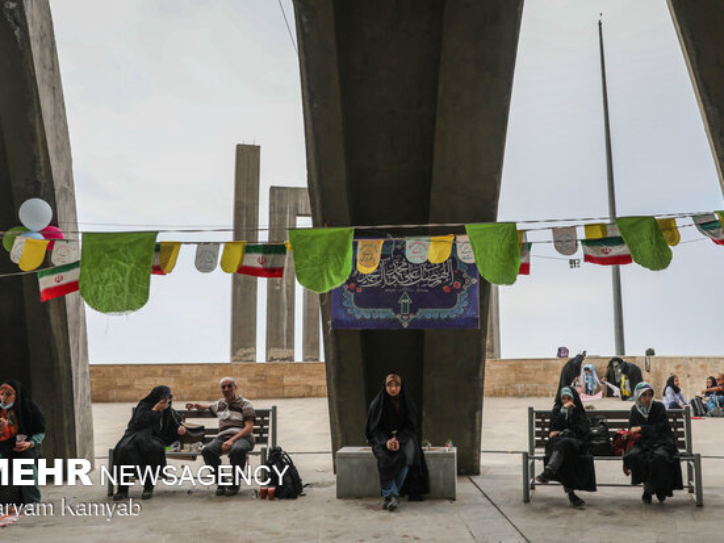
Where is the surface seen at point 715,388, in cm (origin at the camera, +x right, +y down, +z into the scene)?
(723, 239, 1382)

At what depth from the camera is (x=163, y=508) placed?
19.2ft

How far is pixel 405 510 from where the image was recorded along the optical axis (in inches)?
225

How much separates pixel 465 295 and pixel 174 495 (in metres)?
3.44

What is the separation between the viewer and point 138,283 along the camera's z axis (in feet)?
19.5

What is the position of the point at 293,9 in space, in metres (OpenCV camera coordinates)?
(-0.65, -2.48, 6.35)

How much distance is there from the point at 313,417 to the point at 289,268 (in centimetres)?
650

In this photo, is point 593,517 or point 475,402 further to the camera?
point 475,402

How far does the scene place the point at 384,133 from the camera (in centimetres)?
710

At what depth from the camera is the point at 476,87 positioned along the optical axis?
21.8 ft

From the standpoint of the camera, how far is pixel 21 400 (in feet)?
20.1

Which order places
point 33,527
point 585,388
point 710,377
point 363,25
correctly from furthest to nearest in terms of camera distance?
1. point 585,388
2. point 710,377
3. point 363,25
4. point 33,527

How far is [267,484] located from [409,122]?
3.90 m

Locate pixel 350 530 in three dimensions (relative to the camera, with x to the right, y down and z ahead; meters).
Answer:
(-0.09, 1.94, 5.04)

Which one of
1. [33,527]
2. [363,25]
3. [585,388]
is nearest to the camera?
[33,527]

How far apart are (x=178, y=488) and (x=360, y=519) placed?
2275mm

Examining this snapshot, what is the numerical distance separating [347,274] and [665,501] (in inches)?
137

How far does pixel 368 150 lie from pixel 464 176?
1.06 m

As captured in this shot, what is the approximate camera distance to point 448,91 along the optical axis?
21.9 feet

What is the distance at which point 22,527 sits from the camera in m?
5.22

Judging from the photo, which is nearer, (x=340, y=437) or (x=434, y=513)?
(x=434, y=513)

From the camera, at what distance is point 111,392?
1776 cm

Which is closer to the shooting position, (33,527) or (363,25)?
(33,527)
